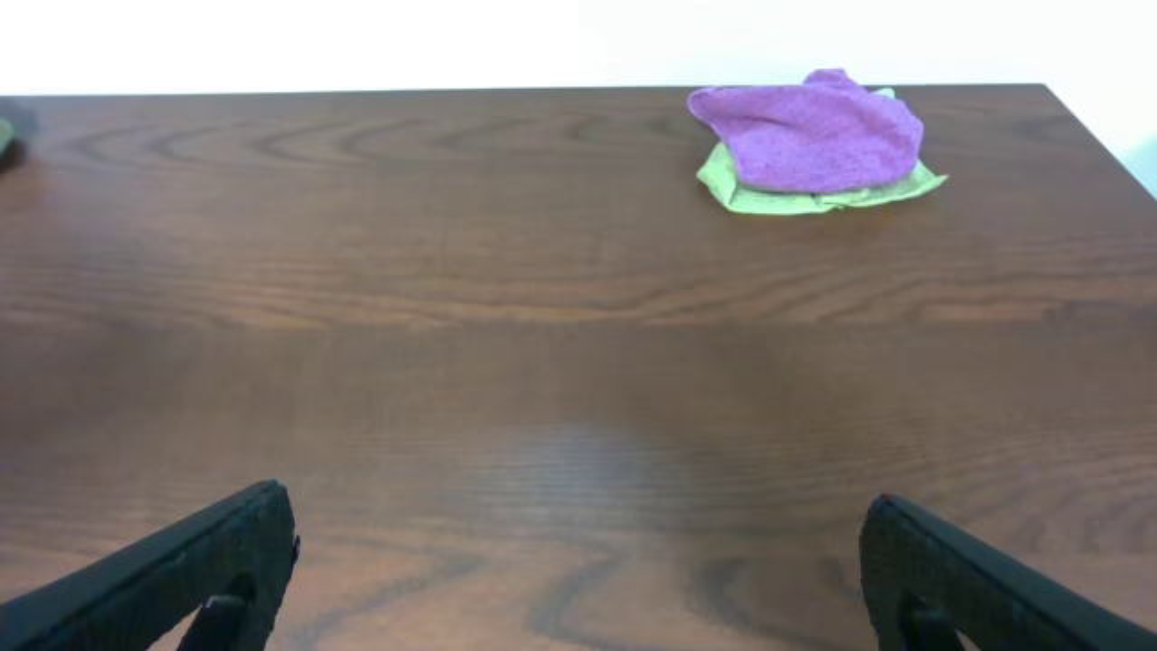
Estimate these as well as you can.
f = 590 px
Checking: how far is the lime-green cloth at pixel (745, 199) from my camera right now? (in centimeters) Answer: 54.3cm.
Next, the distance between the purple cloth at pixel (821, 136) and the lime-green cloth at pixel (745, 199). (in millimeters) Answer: 93mm.
